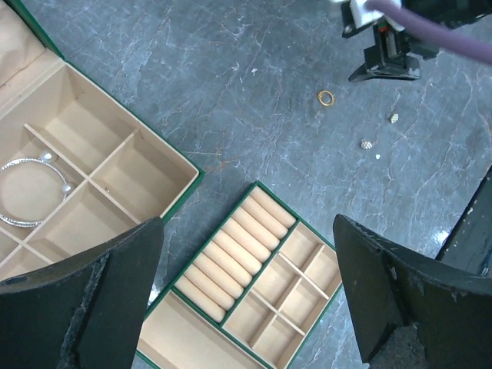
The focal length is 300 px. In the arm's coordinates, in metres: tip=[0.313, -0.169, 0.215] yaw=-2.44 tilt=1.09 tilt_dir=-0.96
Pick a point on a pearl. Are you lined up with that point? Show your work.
Pearl: pixel (48, 157)
Going straight down, the gripper lands at: (217, 236)
Offset right in the image: about -0.175 m
Offset up in the image: about 0.078 m
Image right, in the arm's axes = (cos(yaw), sin(yaw)) = (cos(-2.44), sin(-2.44)) = (-0.764, -0.645)
Image up, in the arm's axes = (-sin(yaw), cos(yaw)) = (0.645, -0.764)
Move = offset right * image right + offset up * image up = -0.175 * (-0.764, -0.645) + 0.078 * (0.645, -0.764) = (0.184, 0.053) m
Goal = tip + move = (0.313, -0.169) + (0.184, 0.053) = (0.497, -0.116) m
Distance to move = sqrt(0.184^2 + 0.053^2) = 0.191 m
Lined up (within 0.02 m)? 0.191 >= 0.02, so no
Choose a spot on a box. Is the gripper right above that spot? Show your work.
Box: pixel (251, 295)
Going straight down, the gripper lands at: (217, 236)
Offset right in the image: about 0.040 m
Offset up in the image: about -0.064 m
Image right, in the arm's axes = (cos(yaw), sin(yaw)) = (cos(-2.44), sin(-2.44)) = (-0.764, -0.645)
Image up, in the arm's axes = (-sin(yaw), cos(yaw)) = (0.645, -0.764)
Move = offset right * image right + offset up * image up = 0.040 * (-0.764, -0.645) + (-0.064) * (0.645, -0.764) = (-0.072, 0.023) m
Goal = tip + move = (0.313, -0.169) + (-0.072, 0.023) = (0.241, -0.146) m
Distance to move = sqrt((-0.072)^2 + 0.023^2) = 0.076 m
Lined up (within 0.02 m)? 0.076 >= 0.02, so no
